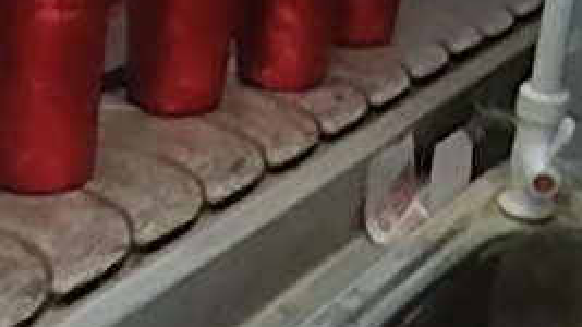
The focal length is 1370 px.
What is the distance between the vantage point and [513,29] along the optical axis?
1233 millimetres

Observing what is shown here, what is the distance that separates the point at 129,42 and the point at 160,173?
14.7 cm

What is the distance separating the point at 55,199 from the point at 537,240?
0.340 m

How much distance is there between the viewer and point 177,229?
84.5cm

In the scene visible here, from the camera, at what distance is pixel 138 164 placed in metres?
0.936

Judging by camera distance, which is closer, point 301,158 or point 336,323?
point 336,323

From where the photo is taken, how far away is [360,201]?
3.181 ft

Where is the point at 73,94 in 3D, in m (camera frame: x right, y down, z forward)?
(-0.138, -0.044, 0.870)

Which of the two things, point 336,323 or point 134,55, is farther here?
point 134,55

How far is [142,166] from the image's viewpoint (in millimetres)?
932

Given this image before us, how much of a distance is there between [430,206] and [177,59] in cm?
21.8

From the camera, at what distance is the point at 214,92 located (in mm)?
1043

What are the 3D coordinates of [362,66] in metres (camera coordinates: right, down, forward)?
(0.059, -0.080, 1.127)

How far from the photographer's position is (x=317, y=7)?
110.5cm

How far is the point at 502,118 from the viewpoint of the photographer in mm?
1010

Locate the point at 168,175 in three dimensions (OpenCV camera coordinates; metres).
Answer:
(-0.082, 0.008, 0.924)

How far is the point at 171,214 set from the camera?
0.855 m

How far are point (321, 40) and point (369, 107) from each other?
0.296 feet

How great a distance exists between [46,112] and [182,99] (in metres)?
0.174

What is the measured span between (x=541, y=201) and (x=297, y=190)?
0.610 ft
